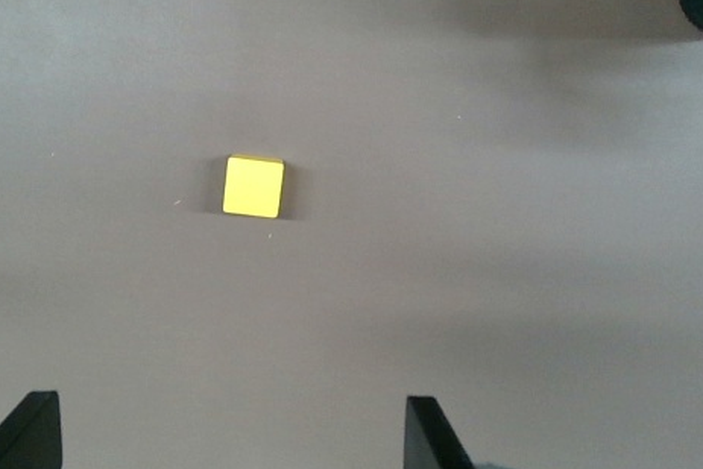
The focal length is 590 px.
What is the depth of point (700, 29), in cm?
54.2
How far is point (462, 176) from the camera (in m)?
0.568
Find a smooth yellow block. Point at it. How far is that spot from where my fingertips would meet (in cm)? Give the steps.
Where the fingertips would meet: at (238, 410), depth: about 16.4 cm
Smooth yellow block: at (254, 178), depth: about 52.4 cm
Forward = object depth - fingertip depth = 52.4 - 16.4 = 36.0 cm
Right of the fingertips: about -0.9 cm
Down from the fingertips: about -7.6 cm
Straight-line distance = sqrt(forward^2 + right^2 + down^2) = sqrt(36.0^2 + (-0.9)^2 + (-7.6)^2) = 36.8 cm
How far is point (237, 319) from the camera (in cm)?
59.4
